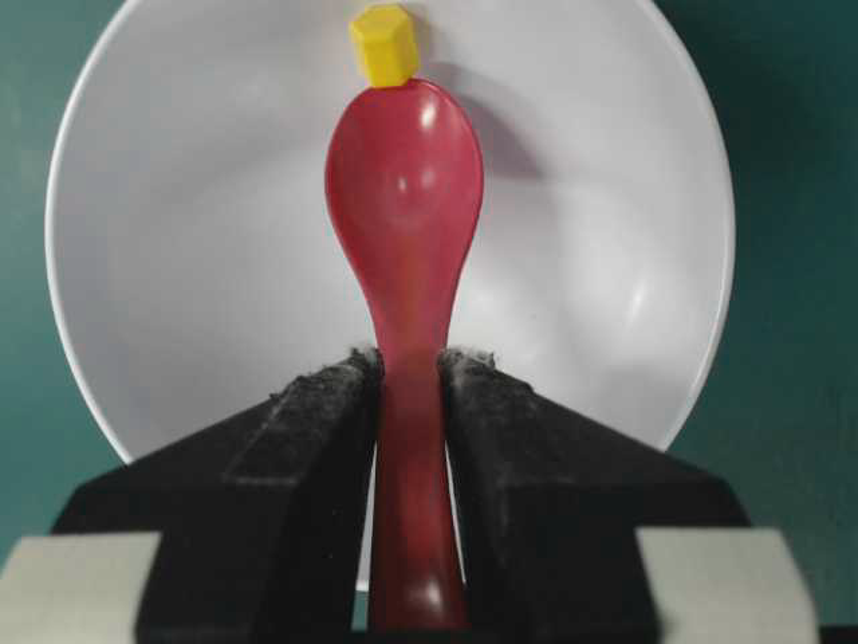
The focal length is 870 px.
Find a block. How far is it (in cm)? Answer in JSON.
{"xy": [385, 44], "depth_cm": 19.2}
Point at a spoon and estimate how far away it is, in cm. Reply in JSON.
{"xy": [405, 201], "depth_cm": 18.7}
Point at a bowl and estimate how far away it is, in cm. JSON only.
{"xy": [162, 269], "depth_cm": 22.1}
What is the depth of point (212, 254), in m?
0.231
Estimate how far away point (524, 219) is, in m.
0.232
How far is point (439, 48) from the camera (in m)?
0.219
